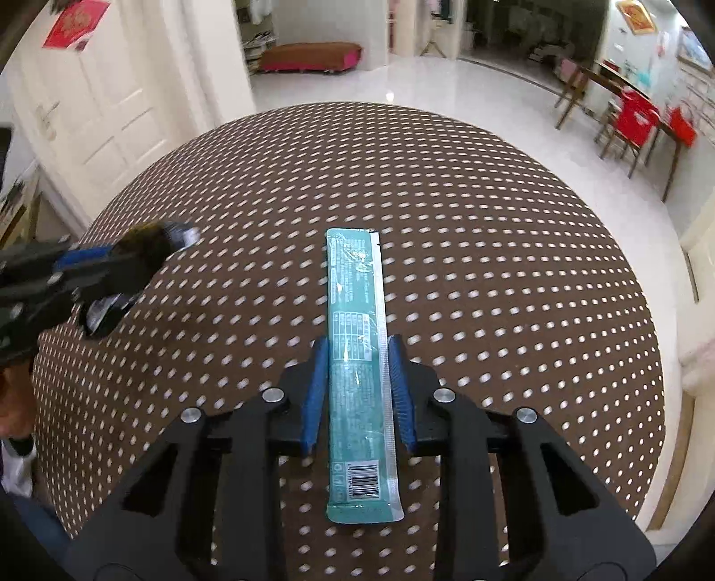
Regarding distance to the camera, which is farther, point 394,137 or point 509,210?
point 394,137

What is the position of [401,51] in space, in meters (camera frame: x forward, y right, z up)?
(2.820, 0.597, 3.105)

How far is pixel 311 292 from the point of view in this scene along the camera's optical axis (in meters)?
0.152

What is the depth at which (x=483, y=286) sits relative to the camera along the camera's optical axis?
14.9 cm

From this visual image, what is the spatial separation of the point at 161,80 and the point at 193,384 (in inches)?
68.43

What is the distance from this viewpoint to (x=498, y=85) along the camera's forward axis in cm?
228.5

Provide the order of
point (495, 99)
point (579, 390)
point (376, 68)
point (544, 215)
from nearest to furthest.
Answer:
point (579, 390)
point (544, 215)
point (495, 99)
point (376, 68)

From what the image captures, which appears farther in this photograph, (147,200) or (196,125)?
(196,125)

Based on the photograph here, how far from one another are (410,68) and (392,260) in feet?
10.952

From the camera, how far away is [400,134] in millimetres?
238

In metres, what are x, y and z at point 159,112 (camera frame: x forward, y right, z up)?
(1.081, -1.166, 0.968)

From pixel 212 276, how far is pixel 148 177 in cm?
20.2

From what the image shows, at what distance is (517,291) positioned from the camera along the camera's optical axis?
147mm

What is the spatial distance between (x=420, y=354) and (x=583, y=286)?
0.131 meters

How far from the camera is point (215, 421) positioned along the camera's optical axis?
62mm

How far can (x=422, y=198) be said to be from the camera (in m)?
0.188

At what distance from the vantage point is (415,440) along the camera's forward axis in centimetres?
6.3

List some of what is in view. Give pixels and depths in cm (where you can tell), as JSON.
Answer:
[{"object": "dark wrapper", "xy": [152, 243]}, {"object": "table", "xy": [514, 267], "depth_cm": 15.6}, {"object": "teal wrapper", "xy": [358, 358], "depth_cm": 11.7}]
